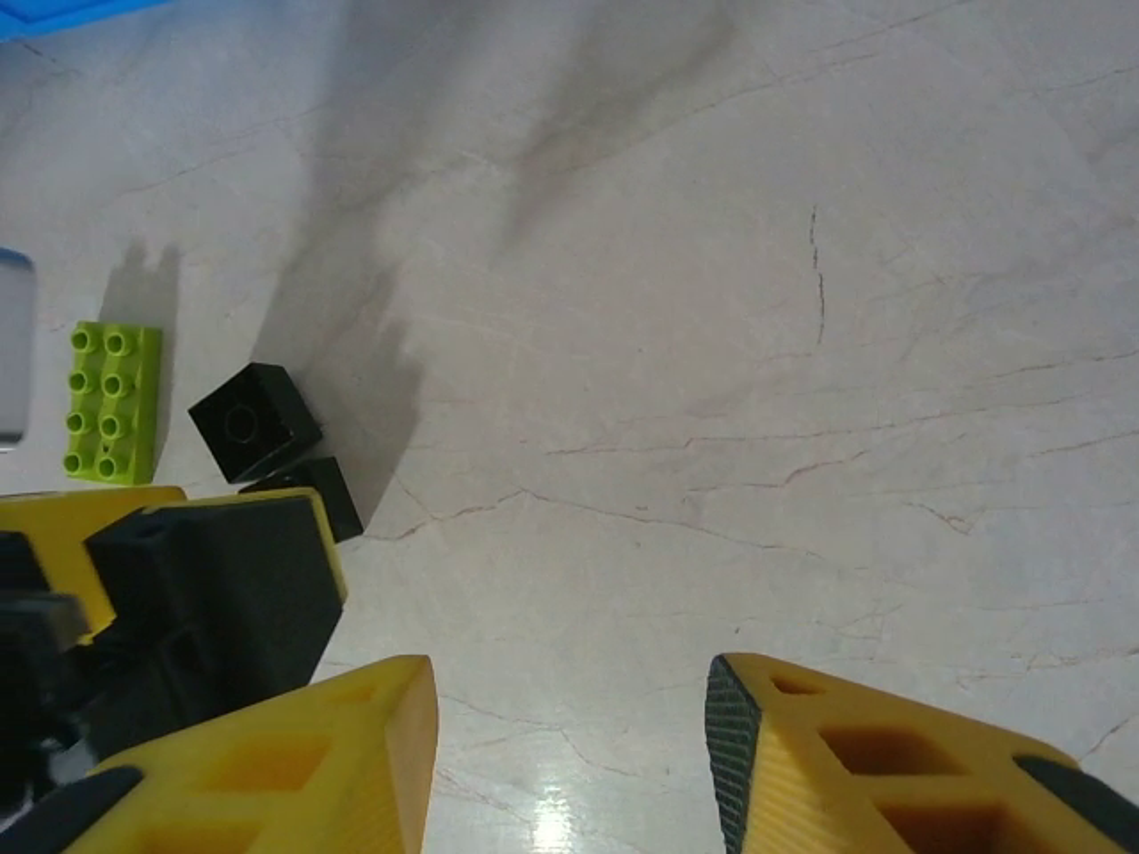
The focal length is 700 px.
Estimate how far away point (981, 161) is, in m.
0.219
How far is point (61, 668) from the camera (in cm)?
12.8
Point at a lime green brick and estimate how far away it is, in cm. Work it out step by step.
Pixel: (113, 418)
Endpoints: (72, 401), (156, 407)
Apparent span = √((156 - 72)² + (407 - 401)²) = 84 px
Actual span ≈ 3.3 cm
Distance from the camera = focal length × actual span / apparent span = 700 × 3.3 / 84 = 27.5 cm
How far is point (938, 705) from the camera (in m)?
0.225
